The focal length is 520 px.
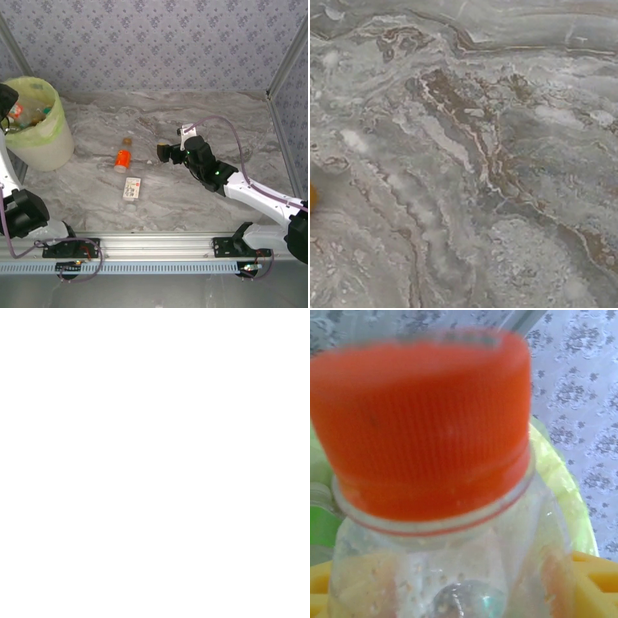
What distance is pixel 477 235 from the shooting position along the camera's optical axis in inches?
13.35

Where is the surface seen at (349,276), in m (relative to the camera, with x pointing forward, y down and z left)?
(0.331, 0.080, 0.075)

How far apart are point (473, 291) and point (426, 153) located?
0.116m

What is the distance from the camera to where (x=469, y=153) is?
38.2 cm

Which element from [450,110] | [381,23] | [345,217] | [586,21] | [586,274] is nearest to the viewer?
[586,274]

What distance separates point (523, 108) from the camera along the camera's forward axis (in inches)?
15.87

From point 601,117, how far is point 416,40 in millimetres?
182

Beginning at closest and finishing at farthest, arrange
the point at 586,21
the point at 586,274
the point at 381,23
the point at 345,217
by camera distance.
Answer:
the point at 586,274 < the point at 345,217 < the point at 586,21 < the point at 381,23

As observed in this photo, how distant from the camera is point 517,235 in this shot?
33.5 centimetres

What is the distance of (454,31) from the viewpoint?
47.4 centimetres

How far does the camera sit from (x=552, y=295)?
308 millimetres

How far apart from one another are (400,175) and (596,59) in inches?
7.18

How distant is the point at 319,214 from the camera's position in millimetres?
366

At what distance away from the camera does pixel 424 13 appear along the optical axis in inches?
19.53

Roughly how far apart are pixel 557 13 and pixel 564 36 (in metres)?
0.032

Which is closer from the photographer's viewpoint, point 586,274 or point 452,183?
point 586,274

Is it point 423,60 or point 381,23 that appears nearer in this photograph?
point 423,60

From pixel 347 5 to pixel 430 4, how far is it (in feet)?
0.291

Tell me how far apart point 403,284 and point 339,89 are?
0.198 metres

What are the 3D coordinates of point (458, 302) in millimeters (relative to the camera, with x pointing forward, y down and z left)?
(312, 89, 4)

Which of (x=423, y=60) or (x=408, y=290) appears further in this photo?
(x=423, y=60)

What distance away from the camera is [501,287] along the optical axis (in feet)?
1.033

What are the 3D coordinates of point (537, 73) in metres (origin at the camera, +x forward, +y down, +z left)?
(0.424, -0.064, -0.058)
